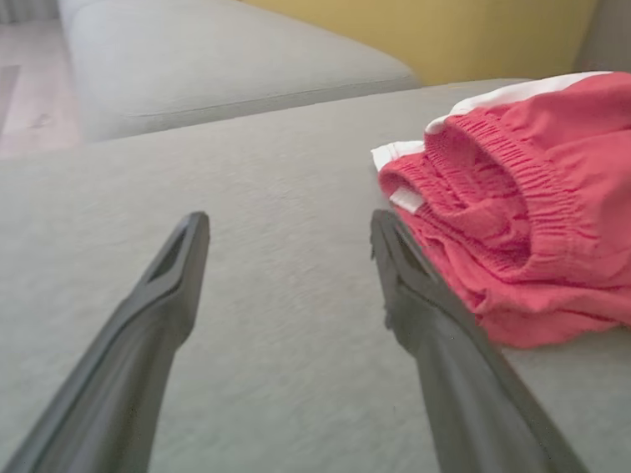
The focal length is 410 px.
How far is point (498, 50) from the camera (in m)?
0.690
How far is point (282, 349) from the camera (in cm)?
17.5
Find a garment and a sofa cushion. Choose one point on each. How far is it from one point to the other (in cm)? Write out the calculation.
Garment: pixel (590, 233), depth ≈ 17.2 cm
Sofa cushion: pixel (189, 58), depth ≈ 65.5 cm
Difference in the image plane ≈ 36.9 cm
Depth difference = 65.5 - 17.2 = 48.3 cm
Distance = √(difference in the image plane² + depth difference²) = √(36.9² + 48.3²) = 60.8 cm
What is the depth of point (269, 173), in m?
0.296
